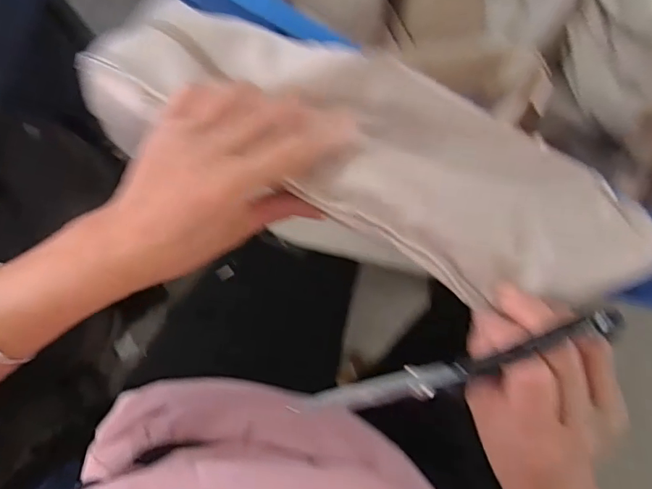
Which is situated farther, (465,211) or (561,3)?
(561,3)

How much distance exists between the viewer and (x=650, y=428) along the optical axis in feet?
3.58

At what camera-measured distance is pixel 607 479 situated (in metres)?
1.16

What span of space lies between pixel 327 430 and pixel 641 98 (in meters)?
0.47

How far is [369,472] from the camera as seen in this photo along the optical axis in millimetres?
387

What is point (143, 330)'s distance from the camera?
34.60 inches

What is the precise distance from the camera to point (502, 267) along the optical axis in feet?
0.97

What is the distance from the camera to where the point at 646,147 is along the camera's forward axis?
0.55 m

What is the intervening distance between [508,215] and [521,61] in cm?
21.1

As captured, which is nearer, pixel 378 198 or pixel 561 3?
pixel 378 198

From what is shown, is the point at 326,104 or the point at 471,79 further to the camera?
the point at 471,79

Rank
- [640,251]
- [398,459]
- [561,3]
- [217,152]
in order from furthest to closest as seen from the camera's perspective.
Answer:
[561,3] → [398,459] → [640,251] → [217,152]

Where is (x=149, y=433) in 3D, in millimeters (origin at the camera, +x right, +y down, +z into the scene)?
(-151, 157, 422)

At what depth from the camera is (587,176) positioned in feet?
1.09

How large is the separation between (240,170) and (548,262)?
0.19 metres

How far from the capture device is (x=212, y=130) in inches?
10.38

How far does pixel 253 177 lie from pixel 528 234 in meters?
0.17

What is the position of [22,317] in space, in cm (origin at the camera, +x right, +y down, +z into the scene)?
(-17.6, 4.1, 27.5)

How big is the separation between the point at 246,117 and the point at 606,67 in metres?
0.47

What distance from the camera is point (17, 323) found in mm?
276

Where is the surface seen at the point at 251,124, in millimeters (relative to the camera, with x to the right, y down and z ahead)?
(-42, -68, 266)

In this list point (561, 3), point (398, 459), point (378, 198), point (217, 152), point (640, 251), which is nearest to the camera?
point (217, 152)
